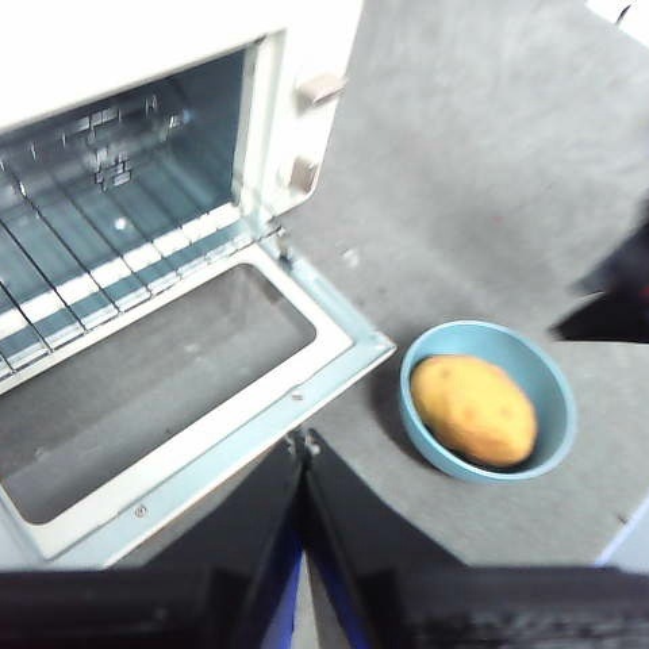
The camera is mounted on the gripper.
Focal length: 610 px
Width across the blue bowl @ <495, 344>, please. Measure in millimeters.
Close to 123 millimeters.
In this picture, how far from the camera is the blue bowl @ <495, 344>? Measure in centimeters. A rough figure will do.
Estimated at 47 centimeters.
